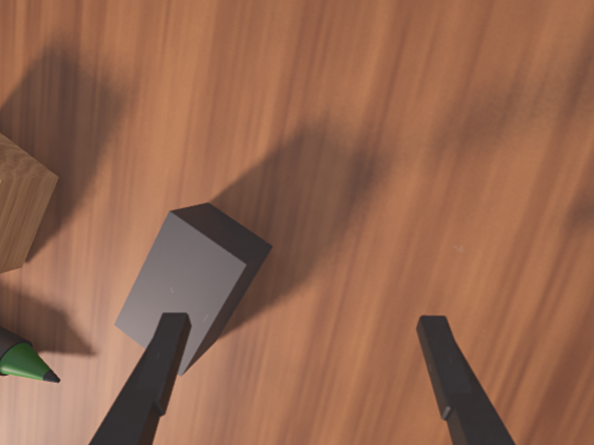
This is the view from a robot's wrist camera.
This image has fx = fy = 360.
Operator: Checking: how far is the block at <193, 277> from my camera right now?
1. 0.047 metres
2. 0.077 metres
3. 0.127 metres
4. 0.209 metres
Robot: 3. 0.127 metres
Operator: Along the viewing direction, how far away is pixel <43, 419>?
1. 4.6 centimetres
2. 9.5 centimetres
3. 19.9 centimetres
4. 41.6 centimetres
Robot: 3. 19.9 centimetres
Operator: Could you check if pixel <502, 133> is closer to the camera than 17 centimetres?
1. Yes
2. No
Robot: 1. Yes
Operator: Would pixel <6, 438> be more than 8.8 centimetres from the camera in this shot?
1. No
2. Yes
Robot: 2. Yes
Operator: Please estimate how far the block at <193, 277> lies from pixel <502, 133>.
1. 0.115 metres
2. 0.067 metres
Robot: 1. 0.115 metres
